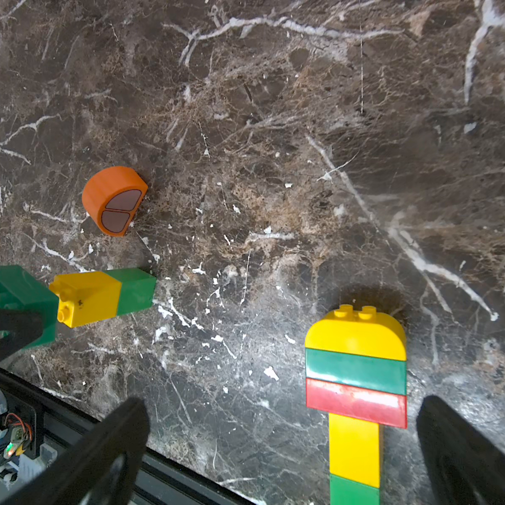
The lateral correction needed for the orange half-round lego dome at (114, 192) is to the left.
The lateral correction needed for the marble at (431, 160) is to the right.
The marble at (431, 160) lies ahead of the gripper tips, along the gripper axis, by 13.0 centimetres.
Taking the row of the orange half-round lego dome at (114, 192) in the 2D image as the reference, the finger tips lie below it.
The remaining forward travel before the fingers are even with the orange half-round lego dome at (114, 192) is 20.0 centimetres.
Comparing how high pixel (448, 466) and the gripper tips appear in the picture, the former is lower.
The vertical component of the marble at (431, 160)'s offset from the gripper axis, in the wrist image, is 5.4 centimetres up.
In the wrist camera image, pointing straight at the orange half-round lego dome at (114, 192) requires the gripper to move up.
